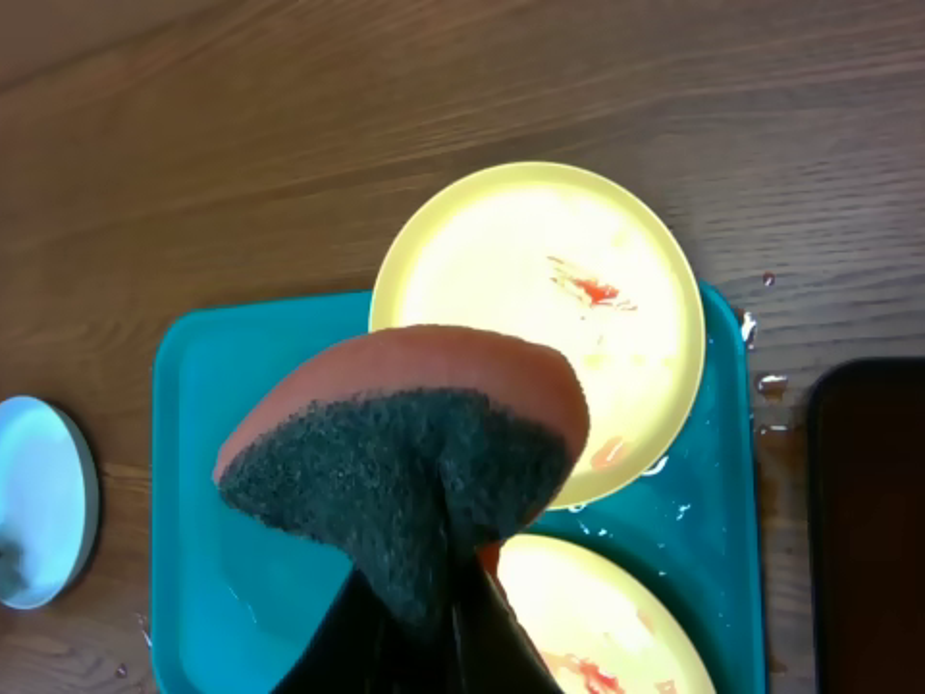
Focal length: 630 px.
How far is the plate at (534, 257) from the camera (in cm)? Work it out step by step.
Actual span ≈ 17.7 cm
Opposite edges: (435, 196), (677, 431)
Span in pixels = sqrt((677 - 435)^2 + (431 - 196)^2) = 337 px
Distance = focal length * actual span / span in pixels = 630 * 17.7 / 337 = 33.1 cm
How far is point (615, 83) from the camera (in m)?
0.35
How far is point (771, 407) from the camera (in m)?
0.31
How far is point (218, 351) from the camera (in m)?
0.48
